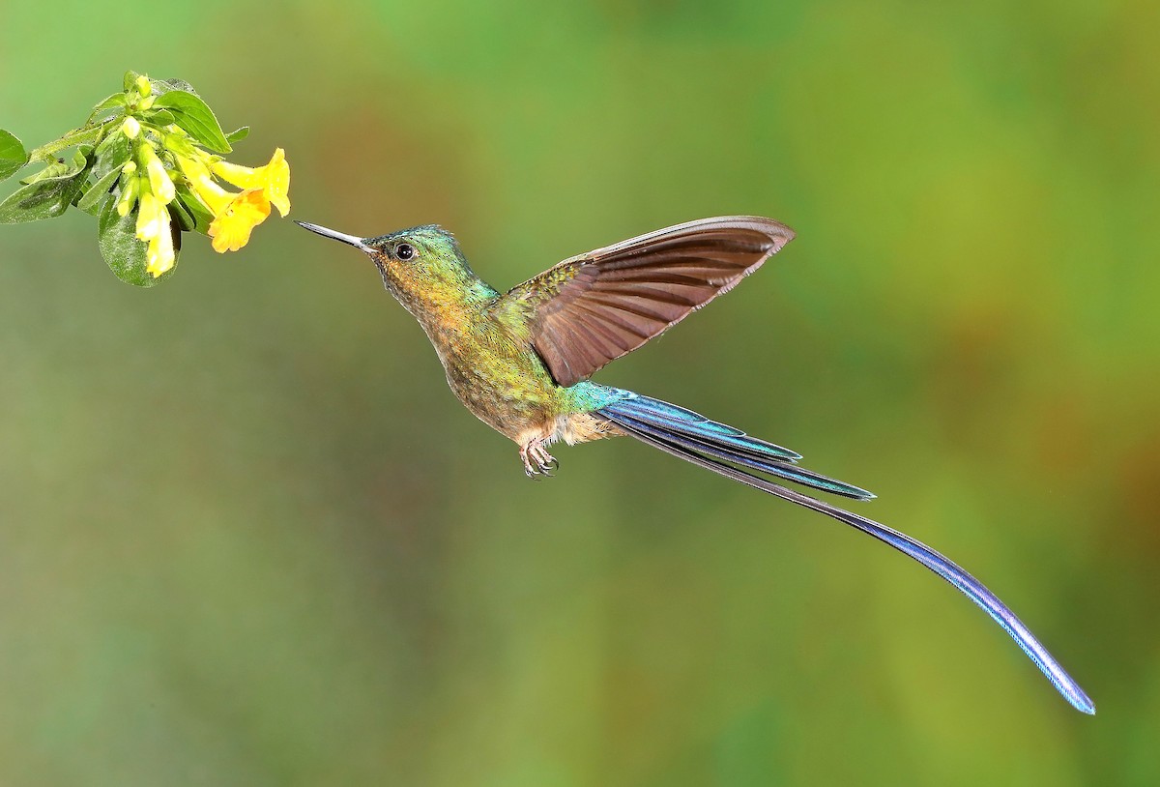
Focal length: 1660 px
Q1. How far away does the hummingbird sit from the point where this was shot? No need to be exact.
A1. 31 centimeters

